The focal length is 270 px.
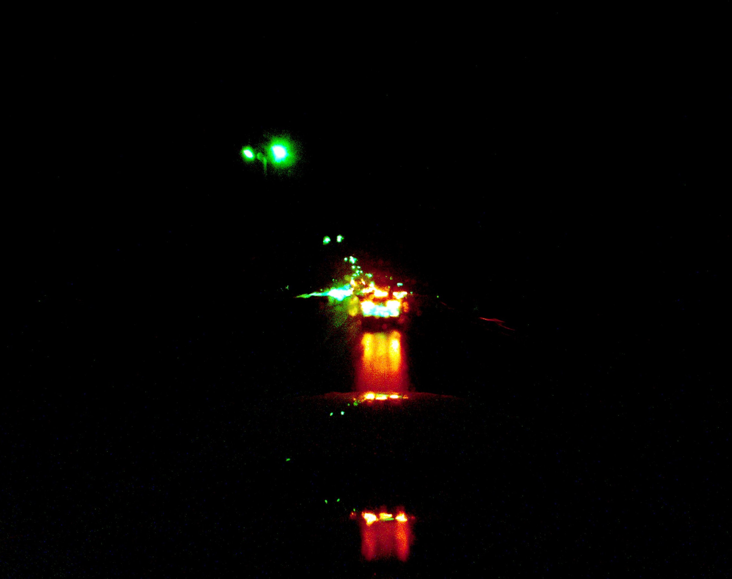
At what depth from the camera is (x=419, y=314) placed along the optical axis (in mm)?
16224

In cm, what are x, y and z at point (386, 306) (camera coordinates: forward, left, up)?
(1159, -63, -79)

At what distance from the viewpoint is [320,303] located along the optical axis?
30.6m

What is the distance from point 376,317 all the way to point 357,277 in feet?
217

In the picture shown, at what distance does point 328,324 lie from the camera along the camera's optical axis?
1241 centimetres

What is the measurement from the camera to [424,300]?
30.9m

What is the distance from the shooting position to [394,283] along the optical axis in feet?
243

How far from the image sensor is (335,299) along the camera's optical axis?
40616 mm

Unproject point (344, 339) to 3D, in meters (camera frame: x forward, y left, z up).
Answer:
(8.47, 0.81, -1.57)

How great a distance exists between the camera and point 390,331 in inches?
452

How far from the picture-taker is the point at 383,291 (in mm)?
11928

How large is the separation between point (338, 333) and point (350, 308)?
67679 mm

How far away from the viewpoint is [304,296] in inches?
1032

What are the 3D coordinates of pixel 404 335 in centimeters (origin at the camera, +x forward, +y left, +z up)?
(906, -111, -156)
